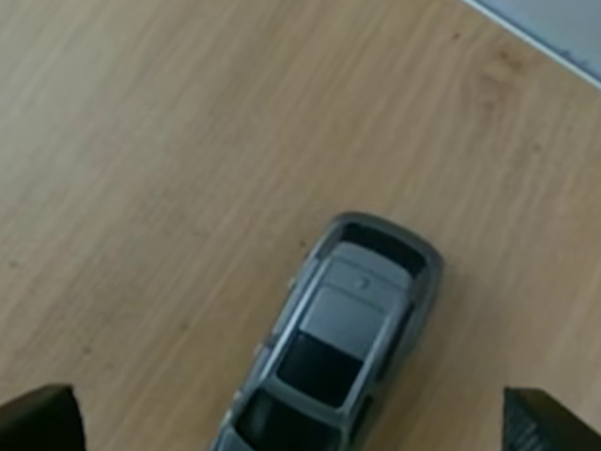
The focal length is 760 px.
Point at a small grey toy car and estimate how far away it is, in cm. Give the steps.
Position in the image: (362, 292)
Edge pixels: (256, 352), (377, 412)
Apparent size = √((377 - 256)² + (412 - 352)²) = 135 px
True size ≈ 2.5 cm
Distance from the camera = focal length · true size / apparent size = 760 · 2.5 / 135 = 14.1 cm
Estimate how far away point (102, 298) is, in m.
0.16
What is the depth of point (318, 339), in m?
0.14
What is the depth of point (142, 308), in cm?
15.8
